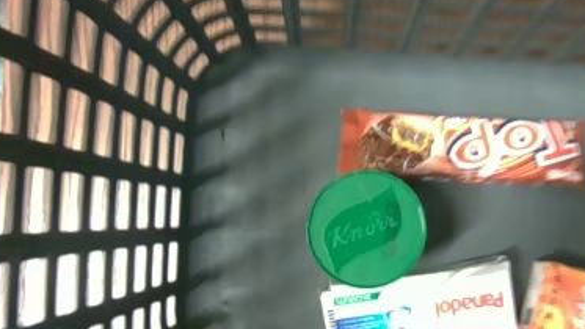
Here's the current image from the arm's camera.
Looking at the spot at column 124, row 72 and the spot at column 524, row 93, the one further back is the spot at column 524, row 93.
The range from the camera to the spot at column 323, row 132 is 14.3 inches.
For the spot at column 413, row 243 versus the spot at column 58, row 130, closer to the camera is the spot at column 58, row 130.
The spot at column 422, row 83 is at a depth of 14.2 inches.
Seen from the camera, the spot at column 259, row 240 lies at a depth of 14.2 inches.
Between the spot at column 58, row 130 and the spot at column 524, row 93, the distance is 11.6 inches.
